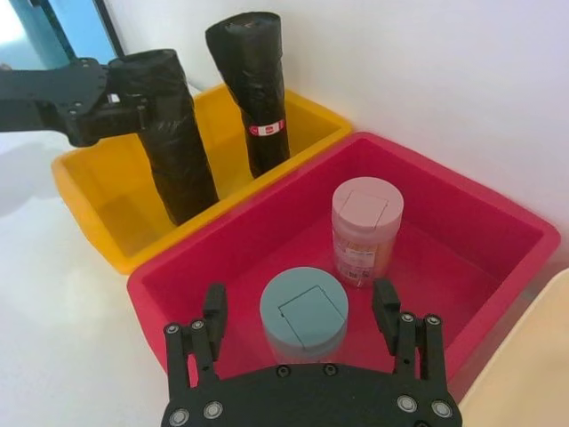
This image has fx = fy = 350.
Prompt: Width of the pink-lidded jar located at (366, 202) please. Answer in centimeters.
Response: About 4.4 cm

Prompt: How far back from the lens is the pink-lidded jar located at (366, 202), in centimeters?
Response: About 24.3 cm

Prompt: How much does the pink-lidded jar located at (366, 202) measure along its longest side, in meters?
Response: About 0.087 m

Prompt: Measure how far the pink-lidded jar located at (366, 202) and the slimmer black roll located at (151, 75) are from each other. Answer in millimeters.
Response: About 170 mm

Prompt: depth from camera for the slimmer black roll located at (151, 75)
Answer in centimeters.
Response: About 23.5 cm

